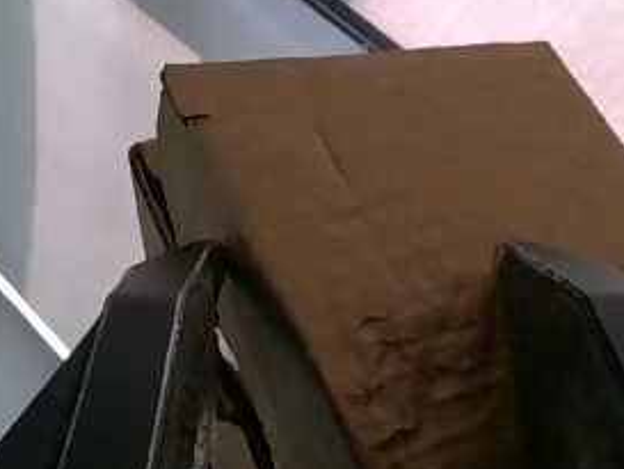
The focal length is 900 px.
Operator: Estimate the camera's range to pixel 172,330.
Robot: about 3.0in
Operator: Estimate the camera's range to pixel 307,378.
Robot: about 3.7in
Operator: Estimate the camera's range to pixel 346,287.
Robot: about 3.9in
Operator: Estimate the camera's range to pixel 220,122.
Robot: about 4.2in
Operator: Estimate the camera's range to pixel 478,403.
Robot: about 3.7in
